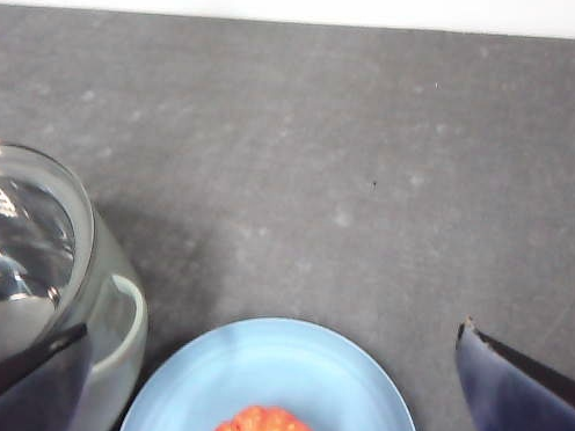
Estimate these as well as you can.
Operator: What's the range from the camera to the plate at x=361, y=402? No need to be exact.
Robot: About 37 centimeters.
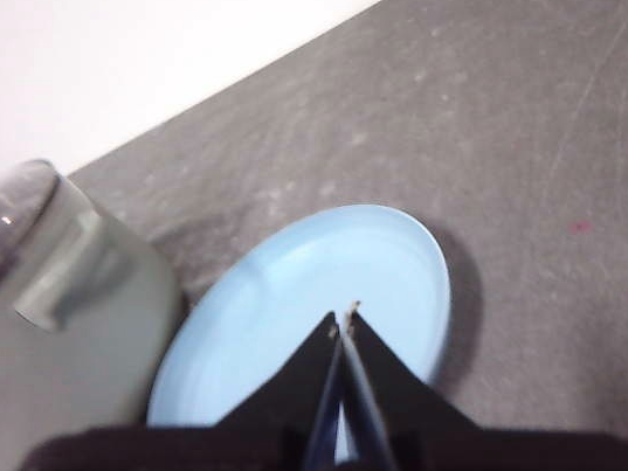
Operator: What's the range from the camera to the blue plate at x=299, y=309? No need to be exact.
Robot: About 35 centimeters.
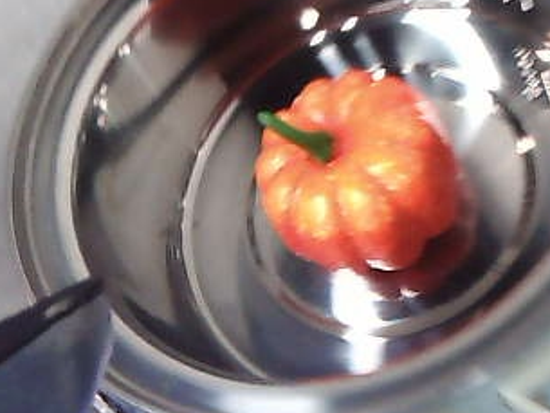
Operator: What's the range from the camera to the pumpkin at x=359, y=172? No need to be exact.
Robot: About 29 centimeters.
